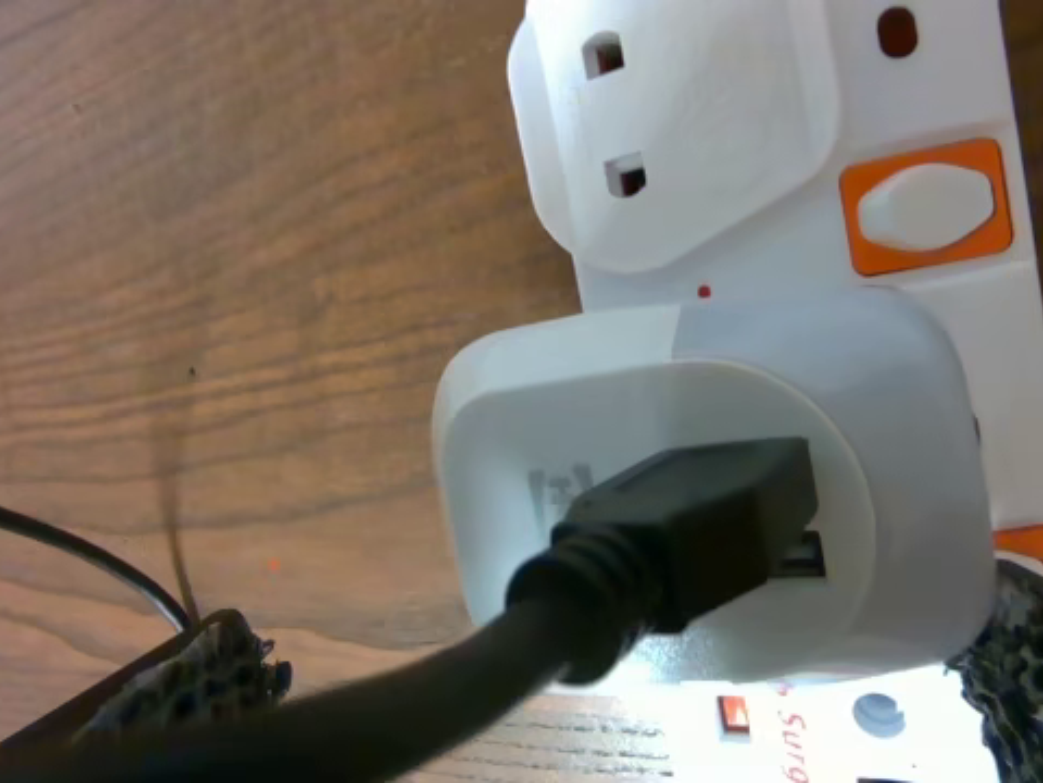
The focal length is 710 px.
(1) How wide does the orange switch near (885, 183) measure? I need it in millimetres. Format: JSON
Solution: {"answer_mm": 21}
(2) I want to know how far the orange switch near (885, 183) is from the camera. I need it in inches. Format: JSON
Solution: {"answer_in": 3.7}
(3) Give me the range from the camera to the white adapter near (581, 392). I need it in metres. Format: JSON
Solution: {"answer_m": 0.081}
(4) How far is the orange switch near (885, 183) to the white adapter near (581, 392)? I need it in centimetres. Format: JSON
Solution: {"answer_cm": 5.1}
